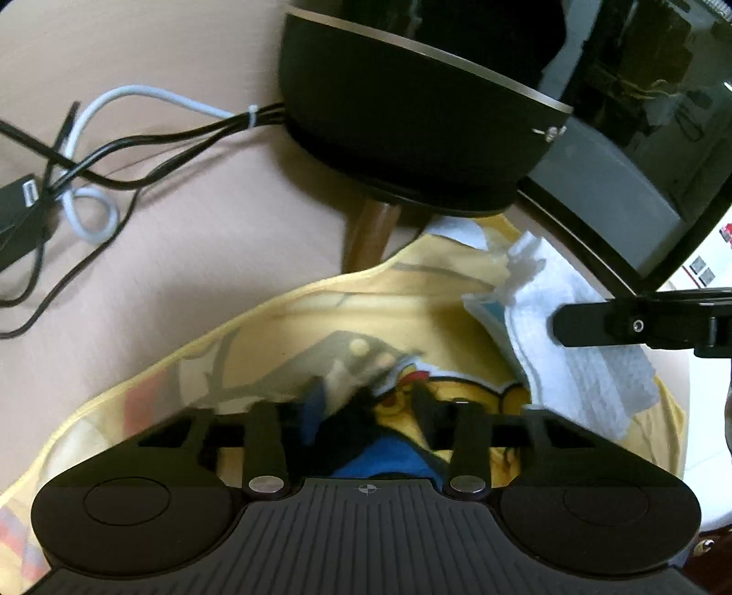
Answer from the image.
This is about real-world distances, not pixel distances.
Input: distance point (453, 261) and point (391, 422)
A rough figure will do.
Output: Roughly 0.14 meters
Input: distance point (567, 238) and point (325, 26)
A rough figure will do.
Output: Roughly 0.33 meters
Input: distance point (576, 116) and point (138, 331)
A rough figure will do.
Output: Roughly 0.46 meters
Input: Would you say point (567, 238) sits under 0.7 meters away from the camera? True or false?
Output: True
Input: What's the depth to point (576, 116)? A rough figure will do.
Output: Roughly 0.30 meters
Input: Which is farther away in this picture, point (138, 331) or point (453, 261)?
Output: Point (453, 261)
Input: Would you say point (391, 422) lies more than 0.4 meters from where the camera is? True or false?
Output: False
Input: Please tell me whether point (147, 259) or point (325, 26) is farther from the camera.
Output: Point (147, 259)
